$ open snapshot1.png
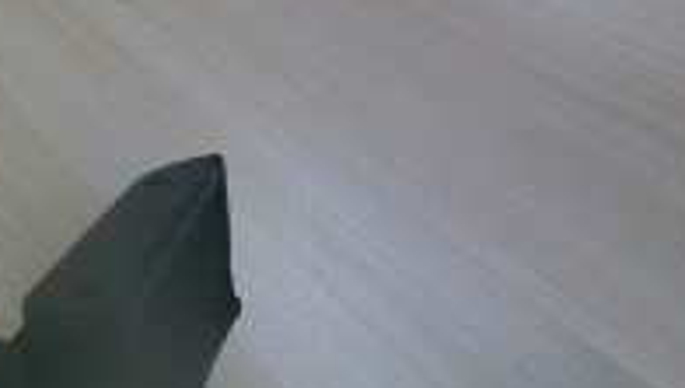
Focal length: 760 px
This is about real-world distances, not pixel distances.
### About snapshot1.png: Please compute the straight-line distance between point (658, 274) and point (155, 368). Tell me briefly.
Around 10.3 centimeters.

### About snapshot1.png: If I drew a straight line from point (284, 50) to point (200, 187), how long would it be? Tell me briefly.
approx 10.9 centimeters

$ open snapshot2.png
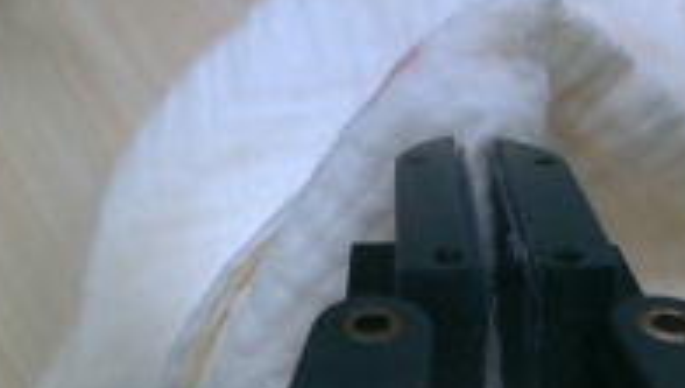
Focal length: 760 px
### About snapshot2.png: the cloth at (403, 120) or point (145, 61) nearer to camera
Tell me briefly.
Looks like the cloth at (403, 120).

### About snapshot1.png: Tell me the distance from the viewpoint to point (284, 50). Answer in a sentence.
It's 19.5 centimeters away.

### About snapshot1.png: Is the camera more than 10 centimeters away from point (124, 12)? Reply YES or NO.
YES.

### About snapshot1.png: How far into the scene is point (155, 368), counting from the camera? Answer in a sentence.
That's 7.3 centimeters.

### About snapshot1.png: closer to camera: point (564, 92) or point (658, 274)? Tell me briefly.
Point (658, 274).

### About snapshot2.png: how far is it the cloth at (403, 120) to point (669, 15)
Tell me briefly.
12.5 centimeters

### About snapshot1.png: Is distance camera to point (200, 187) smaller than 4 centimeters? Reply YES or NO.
NO.

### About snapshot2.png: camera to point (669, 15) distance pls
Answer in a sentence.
I'd say 20.1 centimeters.

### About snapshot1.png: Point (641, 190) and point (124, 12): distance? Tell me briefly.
Around 14.7 centimeters.

